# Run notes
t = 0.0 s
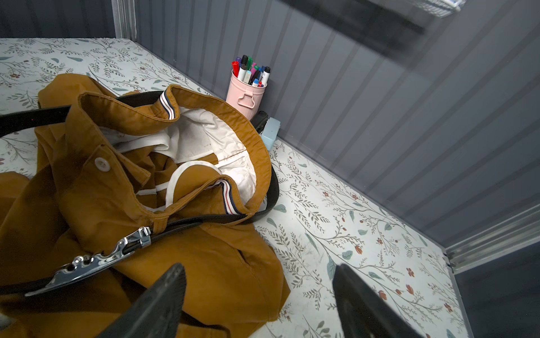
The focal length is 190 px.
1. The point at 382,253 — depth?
395 mm
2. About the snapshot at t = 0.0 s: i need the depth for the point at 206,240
222 mm
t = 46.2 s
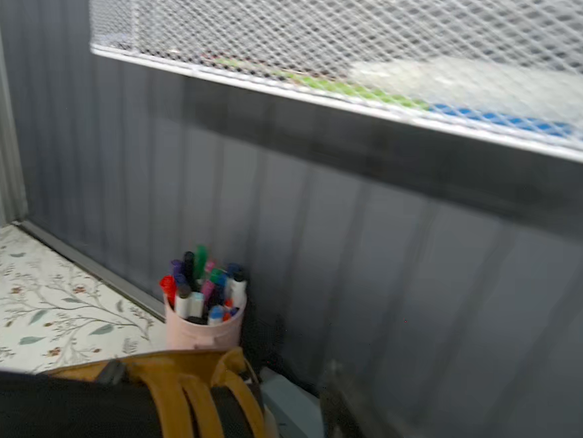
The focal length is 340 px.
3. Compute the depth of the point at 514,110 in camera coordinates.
185 mm
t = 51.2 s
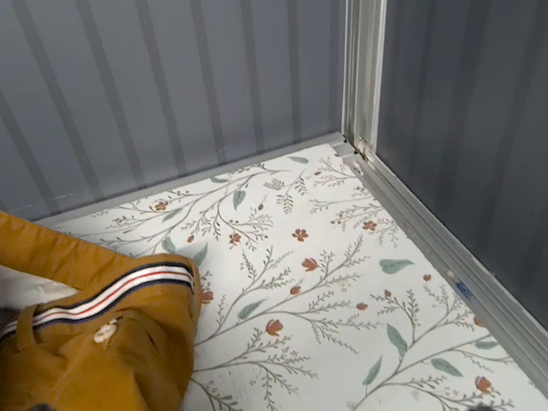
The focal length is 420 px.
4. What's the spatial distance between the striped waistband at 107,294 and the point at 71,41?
249 mm
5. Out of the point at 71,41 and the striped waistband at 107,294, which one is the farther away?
the point at 71,41
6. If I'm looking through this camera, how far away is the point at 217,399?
331 mm
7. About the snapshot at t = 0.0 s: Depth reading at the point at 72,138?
183 mm
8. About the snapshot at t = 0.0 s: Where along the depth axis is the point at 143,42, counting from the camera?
689 mm
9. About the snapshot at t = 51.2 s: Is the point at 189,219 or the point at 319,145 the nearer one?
the point at 189,219
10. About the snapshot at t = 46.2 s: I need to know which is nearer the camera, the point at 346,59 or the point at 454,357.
the point at 346,59
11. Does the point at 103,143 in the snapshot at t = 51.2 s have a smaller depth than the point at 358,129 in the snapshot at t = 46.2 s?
no
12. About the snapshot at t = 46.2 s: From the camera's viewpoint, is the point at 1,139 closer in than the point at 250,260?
no
